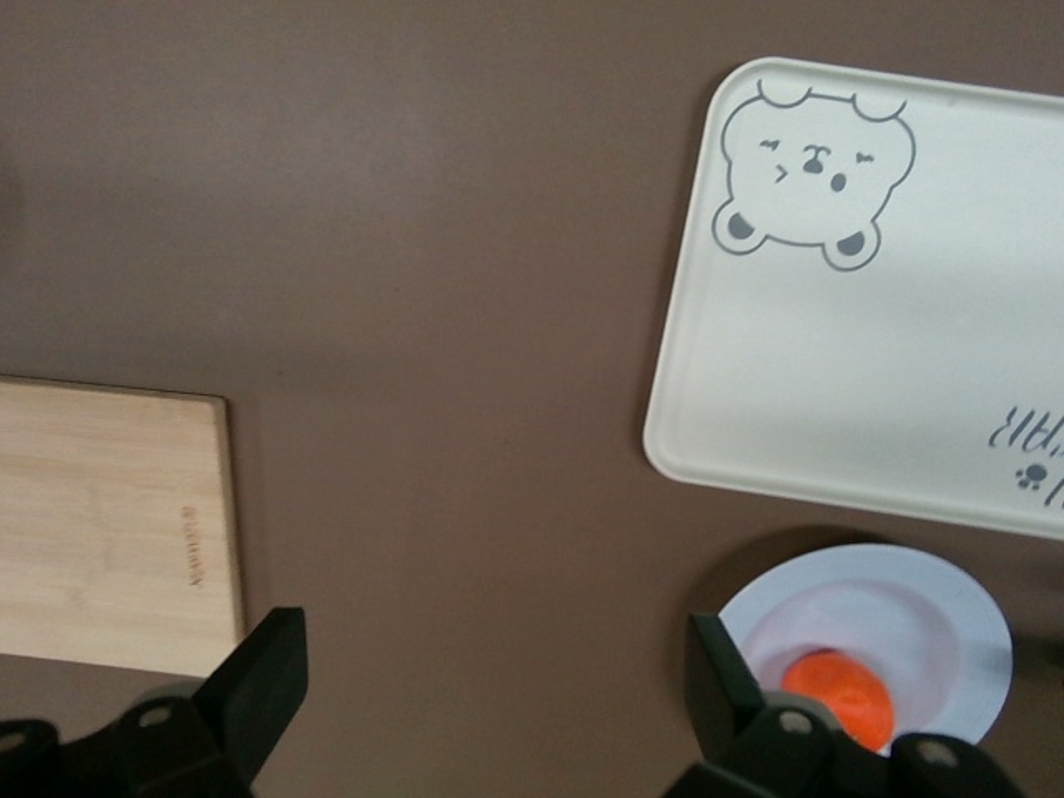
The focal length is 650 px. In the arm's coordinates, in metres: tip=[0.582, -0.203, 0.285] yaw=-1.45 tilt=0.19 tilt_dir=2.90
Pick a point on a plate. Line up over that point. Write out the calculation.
Plate: at (940, 607)
Spot straight below the gripper: (550, 384)
Error right in the image ≈ 0.277 m
Error up in the image ≈ -0.161 m
Image right, in the arm's axes = (cos(yaw), sin(yaw)) = (cos(-1.45), sin(-1.45)) = (0.121, -0.993)
Image up, in the arm's axes = (-sin(yaw), cos(yaw)) = (0.993, 0.121)
Move = error right × image right + error up × image up = 0.277 × (0.121, -0.993) + (-0.161) × (0.993, 0.121) = (-0.126, -0.295) m
Goal = tip + move = (0.582, -0.203) + (-0.126, -0.295) = (0.456, -0.498) m
Distance to move = √((-0.126)² + (-0.295)²) = 0.321 m
Already lined up (within 0.02 m)? 0.321 ≥ 0.02, so no
